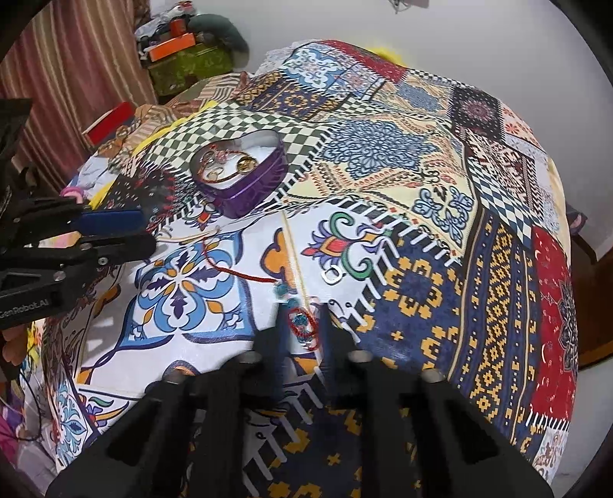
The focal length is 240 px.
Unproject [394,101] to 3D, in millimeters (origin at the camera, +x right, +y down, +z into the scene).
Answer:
(195, -322, 422)

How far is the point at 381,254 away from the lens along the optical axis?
142 mm

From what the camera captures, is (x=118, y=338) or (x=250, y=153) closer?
(x=118, y=338)

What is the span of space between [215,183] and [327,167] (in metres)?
0.110

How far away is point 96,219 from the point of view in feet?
0.378

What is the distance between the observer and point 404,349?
10.5 centimetres

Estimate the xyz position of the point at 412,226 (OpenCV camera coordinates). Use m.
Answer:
(0.073, -0.016, 0.153)

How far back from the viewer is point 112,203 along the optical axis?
0.250m

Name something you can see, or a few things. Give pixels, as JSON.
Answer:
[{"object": "striped curtain", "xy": [57, 84]}, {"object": "small silver ring", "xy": [332, 275]}]

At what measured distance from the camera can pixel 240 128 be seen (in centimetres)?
28.2

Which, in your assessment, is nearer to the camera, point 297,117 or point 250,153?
point 250,153

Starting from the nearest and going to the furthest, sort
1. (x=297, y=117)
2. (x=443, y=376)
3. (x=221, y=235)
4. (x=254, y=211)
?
(x=443, y=376)
(x=221, y=235)
(x=254, y=211)
(x=297, y=117)

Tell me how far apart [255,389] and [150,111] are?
106.0 cm

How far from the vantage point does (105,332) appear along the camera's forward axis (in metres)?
0.100

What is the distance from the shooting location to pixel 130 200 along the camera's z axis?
23.6 cm

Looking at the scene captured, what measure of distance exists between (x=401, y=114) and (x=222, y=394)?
37.7cm

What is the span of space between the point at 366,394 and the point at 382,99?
51.3cm

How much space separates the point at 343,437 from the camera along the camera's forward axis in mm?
76
